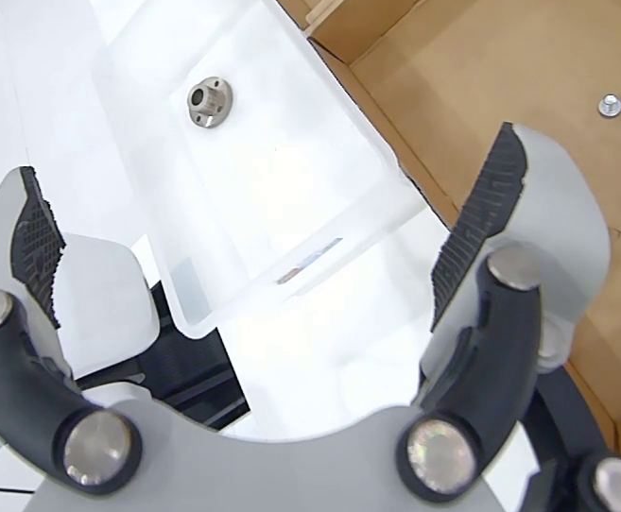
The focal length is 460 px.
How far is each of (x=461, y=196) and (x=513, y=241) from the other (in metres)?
0.258

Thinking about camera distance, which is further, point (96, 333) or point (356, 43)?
point (96, 333)

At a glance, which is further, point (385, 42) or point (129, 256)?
point (129, 256)

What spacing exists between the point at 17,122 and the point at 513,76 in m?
2.522

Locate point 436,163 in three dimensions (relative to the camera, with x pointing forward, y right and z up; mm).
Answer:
(336, 90, 66)

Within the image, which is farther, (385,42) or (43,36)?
(43,36)

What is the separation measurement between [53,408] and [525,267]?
0.074 metres

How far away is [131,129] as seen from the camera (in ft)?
1.374

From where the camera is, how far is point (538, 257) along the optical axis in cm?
8.1

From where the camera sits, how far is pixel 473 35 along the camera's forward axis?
320 mm

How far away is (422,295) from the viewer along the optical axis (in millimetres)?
347

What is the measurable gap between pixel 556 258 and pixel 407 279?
27.3cm

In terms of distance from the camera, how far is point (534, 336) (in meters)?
0.074

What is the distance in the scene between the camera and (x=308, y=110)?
1.296 feet

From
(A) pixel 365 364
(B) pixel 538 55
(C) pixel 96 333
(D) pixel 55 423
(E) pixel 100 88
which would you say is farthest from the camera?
(C) pixel 96 333

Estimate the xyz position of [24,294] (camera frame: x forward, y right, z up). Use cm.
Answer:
(8.7, -5.5, -0.8)

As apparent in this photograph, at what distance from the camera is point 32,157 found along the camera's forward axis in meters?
2.019

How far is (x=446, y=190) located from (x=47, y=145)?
2.154 meters

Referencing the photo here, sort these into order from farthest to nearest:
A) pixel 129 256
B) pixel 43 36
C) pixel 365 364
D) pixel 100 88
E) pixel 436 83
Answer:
1. pixel 43 36
2. pixel 129 256
3. pixel 100 88
4. pixel 365 364
5. pixel 436 83

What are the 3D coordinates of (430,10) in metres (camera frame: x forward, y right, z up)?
(0.335, 0.095, 0.192)

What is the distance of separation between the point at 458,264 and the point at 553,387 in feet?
0.083

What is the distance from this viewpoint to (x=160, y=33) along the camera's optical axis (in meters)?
0.416

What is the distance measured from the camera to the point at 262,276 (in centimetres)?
31.3
